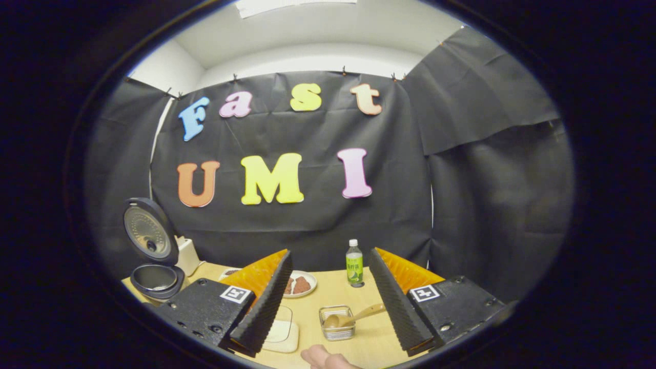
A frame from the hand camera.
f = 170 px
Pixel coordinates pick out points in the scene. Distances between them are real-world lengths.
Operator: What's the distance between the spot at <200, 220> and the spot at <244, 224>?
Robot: 298 mm
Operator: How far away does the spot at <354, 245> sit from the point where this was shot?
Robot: 573 mm
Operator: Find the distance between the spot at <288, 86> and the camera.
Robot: 890 mm
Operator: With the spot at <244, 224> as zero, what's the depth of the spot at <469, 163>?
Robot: -221 mm
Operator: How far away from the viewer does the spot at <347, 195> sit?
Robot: 895 mm
